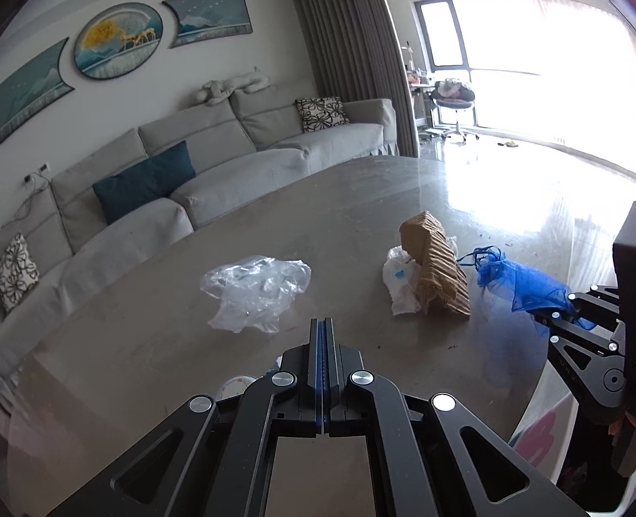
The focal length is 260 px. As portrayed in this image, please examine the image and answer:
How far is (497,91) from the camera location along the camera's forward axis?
236.2cm

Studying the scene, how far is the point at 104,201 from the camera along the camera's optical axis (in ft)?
3.663

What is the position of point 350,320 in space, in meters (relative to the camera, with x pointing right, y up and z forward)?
(0.033, -0.064, 0.264)

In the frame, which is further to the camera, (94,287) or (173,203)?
(173,203)

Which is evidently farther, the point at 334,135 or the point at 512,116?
the point at 512,116

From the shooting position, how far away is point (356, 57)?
1797 mm

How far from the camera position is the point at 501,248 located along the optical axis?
0.297 metres

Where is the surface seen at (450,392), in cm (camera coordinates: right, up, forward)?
(10.7, -10.6, 17.0)

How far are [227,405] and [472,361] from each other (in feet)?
0.669

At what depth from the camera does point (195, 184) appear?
125.0 centimetres

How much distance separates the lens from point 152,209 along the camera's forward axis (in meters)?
1.094

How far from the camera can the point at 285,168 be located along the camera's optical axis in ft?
4.428

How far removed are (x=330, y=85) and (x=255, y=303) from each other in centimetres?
259.8

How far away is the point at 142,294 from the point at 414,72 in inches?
141.68

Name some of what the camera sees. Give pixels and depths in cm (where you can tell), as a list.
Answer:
- round grey stone table (147, 342): 29.2 cm
- white crumpled tissue (401, 283): 25.6 cm
- clear crumpled plastic bag (255, 289)
- grey sofa (215, 168)

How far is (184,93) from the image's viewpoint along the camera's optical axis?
154.3 centimetres

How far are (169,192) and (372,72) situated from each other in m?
1.866

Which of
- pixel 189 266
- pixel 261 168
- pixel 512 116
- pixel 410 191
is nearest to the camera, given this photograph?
pixel 189 266
